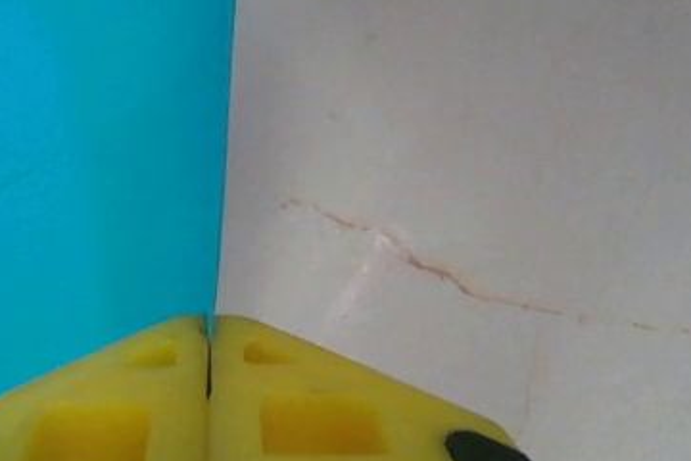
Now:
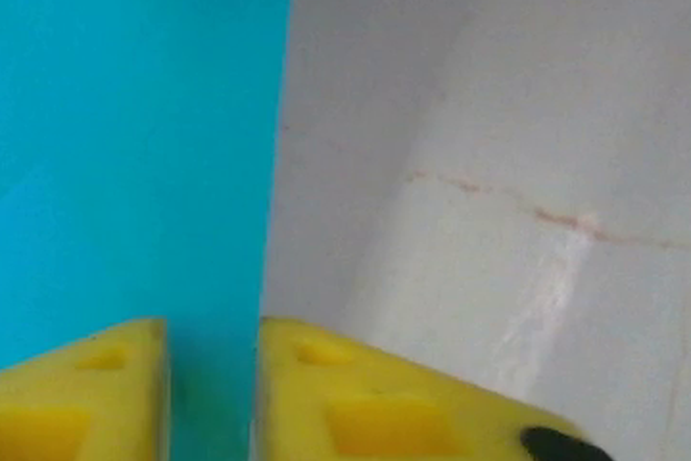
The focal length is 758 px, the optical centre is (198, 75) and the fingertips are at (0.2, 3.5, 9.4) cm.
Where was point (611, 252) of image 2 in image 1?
[473, 307]
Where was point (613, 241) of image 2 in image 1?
[477, 297]
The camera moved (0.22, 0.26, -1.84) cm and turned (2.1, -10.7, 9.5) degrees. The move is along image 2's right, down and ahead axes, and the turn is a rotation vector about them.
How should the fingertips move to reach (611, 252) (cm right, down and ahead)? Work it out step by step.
In image 1: (473, 307)
Lens distortion: small
With the camera's turn undone = (473, 307) rotated by (-2.1, 10.7, -9.5) degrees = (694, 295)
Shift in x = 694 - 611 = 83 px
Pixels from centre = 694 - 198 = 496 px
Depth = (focal length * move right - pixels from centre * move ahead) / shift = (758 * 0.22 - 496 * (-1.84)) / 83 = (166.76 - (-912.64)) / 83 = 1079.4 / 83 = 13.0 cm
Right of the camera = (x - centre x) * depth / focal length = (611 - 198) * 13.0 / 758 = 7.1 cm
Down from the camera = (y - centre y) * depth / focal length = (252 - 75) * 13.0 / 758 = 3.0 cm
From the fingertips = (right, down, depth) - fingertips = (7.1, 3.0, 13.0) - (0.2, 3.5, 9.4) = (6.9, -0.5, 3.6) cm
Between the fingers? no
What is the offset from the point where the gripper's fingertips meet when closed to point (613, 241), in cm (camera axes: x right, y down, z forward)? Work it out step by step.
In image 1: (477, 297)
Lens distortion: small
With the camera's turn undone = (477, 297) rotated by (-2.1, 10.7, -9.5) degrees = (696, 284)
Shift in x = 696 - 613 = 83 px
Pixels from centre = 696 - 198 = 498 px
Depth = (focal length * move right - pixels from centre * move ahead) / shift = (758 * 0.22 - 498 * (-1.84)) / 83 = (166.76 - (-916.32)) / 83 = 1083.08 / 83 = 13.0 cm
Right of the camera = (x - centre x) * depth / focal length = (613 - 198) * 13.0 / 758 = 7.1 cm
Down from the camera = (y - centre y) * depth / focal length = (241 - 75) * 13.0 / 758 = 2.8 cm
From the fingertips = (right, down, depth) - fingertips = (7.1, 2.8, 13.0) - (0.2, 3.5, 9.4) = (6.9, -0.7, 3.6) cm
Between the fingers? no
